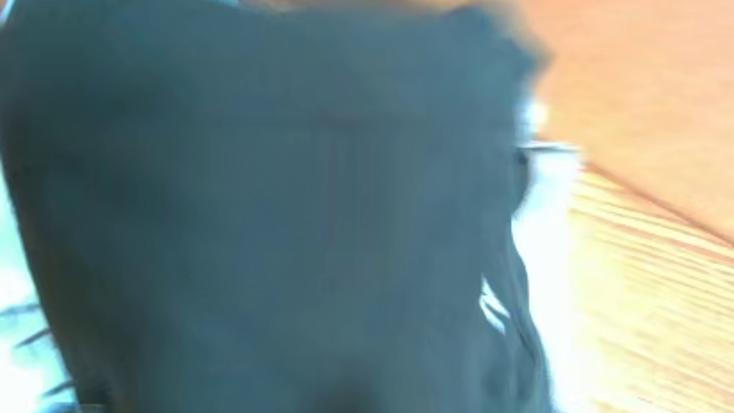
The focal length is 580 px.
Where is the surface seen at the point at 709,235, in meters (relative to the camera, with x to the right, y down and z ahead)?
(0.278, 0.025, 0.497)

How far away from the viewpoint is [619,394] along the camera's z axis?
1.352 ft

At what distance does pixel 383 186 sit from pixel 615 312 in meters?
0.243

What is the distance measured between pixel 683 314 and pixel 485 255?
0.237 m

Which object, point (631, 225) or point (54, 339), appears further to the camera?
point (631, 225)

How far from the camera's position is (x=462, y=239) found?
0.990 ft

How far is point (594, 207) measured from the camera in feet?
1.484

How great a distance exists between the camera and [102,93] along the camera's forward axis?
9.12 inches

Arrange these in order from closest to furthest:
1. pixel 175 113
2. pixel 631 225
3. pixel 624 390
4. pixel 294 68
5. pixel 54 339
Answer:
pixel 54 339
pixel 175 113
pixel 294 68
pixel 624 390
pixel 631 225

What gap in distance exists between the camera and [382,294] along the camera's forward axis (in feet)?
0.876

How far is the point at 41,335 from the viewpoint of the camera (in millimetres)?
210

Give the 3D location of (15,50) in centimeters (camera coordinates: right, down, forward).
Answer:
(-14.7, -6.6, 23.1)

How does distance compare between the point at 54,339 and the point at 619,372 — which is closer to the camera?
the point at 54,339

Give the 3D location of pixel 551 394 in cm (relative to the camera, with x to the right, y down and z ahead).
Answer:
(11.8, 12.1, 37.9)

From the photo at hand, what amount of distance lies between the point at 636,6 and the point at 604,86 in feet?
0.219

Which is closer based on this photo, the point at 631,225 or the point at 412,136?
the point at 412,136

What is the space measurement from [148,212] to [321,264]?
7.7cm

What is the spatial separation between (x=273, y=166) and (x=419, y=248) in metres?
0.082

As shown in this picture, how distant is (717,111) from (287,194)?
27.3 centimetres

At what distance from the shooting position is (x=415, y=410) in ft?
0.835

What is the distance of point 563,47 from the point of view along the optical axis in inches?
13.78

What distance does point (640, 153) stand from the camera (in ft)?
1.395

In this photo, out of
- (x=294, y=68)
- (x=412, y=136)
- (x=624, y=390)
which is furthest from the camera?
(x=624, y=390)
